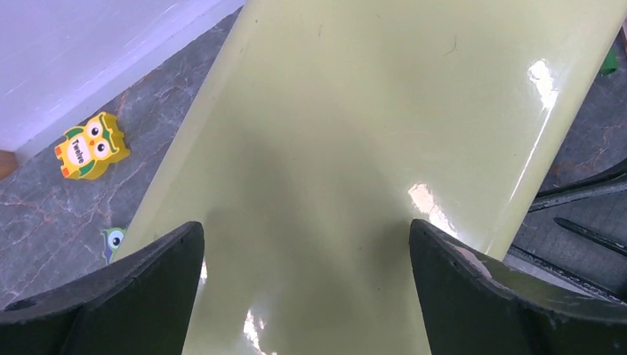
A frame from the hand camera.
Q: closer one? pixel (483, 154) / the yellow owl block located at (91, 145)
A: Pixel (483, 154)
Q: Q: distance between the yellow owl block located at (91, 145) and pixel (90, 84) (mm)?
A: 81 millimetres
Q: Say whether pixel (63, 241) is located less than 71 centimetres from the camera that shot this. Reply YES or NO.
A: YES
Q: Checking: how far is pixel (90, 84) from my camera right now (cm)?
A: 42.0 centimetres
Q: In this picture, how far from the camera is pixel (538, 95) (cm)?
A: 15.2 centimetres
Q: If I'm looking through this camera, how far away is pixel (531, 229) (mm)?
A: 184 millimetres
